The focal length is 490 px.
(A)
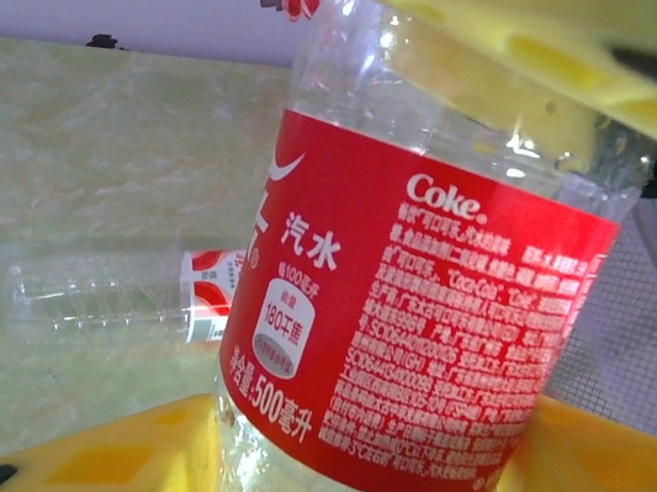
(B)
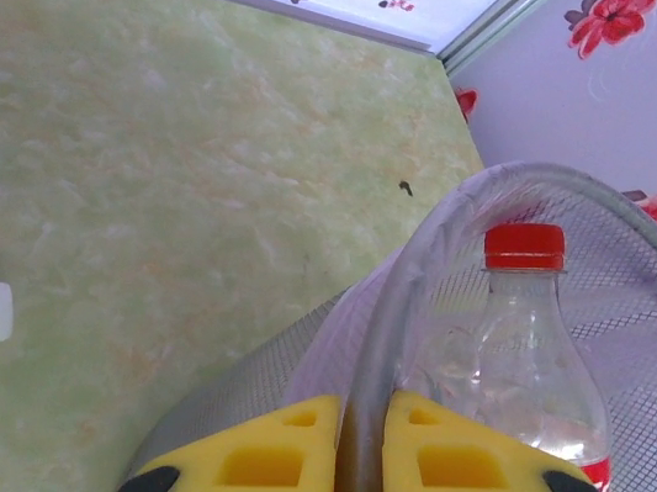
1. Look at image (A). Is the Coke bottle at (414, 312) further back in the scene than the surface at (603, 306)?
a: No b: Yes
a
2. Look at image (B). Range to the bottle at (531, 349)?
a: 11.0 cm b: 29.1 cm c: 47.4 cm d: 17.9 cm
d
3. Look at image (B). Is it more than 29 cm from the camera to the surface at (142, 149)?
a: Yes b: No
a
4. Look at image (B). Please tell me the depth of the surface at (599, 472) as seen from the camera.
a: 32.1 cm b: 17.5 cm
b
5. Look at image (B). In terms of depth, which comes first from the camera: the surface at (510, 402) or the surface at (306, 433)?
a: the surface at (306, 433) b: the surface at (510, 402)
a
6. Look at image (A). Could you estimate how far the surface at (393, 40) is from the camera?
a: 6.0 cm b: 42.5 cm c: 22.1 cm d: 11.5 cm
a
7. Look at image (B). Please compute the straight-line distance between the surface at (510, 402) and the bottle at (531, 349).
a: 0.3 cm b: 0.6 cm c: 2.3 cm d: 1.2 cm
c
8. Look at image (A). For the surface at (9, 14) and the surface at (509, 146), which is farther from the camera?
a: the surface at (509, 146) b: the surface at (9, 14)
b
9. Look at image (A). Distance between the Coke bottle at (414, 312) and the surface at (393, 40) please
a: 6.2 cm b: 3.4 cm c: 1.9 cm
b
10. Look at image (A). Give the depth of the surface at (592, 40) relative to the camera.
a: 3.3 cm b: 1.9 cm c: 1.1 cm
a
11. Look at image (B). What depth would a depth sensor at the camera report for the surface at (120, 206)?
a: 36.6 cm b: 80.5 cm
a
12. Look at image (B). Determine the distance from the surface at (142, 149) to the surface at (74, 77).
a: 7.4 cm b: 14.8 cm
a
